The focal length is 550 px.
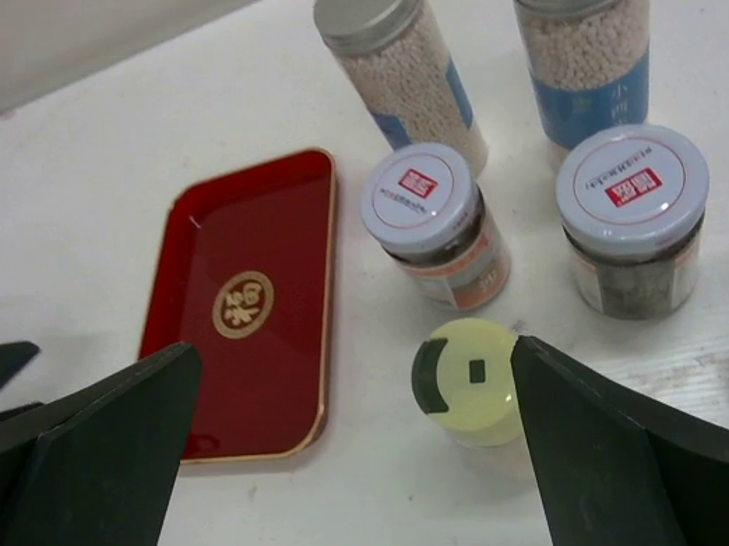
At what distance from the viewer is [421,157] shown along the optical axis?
0.29 meters

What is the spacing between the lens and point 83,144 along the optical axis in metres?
0.64

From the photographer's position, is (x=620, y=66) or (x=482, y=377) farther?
(x=620, y=66)

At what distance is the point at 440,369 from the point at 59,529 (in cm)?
15.7

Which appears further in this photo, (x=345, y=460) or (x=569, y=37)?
(x=345, y=460)

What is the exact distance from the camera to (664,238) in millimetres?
221

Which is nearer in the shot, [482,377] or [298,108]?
[482,377]

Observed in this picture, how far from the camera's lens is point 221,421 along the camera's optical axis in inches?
15.21

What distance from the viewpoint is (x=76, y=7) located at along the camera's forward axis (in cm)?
65.4

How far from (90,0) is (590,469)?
744 millimetres

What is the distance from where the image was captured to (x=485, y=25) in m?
0.45

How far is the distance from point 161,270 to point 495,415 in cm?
33.9

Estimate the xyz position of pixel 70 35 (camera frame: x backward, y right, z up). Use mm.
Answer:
(-690, -368, 297)

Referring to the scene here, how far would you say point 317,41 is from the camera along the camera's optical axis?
20.96 inches

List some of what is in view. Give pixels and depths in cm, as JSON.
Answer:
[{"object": "yellow-green flip cap", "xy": [471, 381], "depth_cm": 21.3}, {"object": "white tabletop", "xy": [90, 137], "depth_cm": 64.3}, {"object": "flat red rectangular tray", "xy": [273, 221], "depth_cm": 45.0}]

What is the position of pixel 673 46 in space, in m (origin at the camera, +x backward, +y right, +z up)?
(-0.362, 0.207, 0.151)

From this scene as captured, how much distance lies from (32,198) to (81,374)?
28.1 cm

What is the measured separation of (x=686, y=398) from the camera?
27.1cm
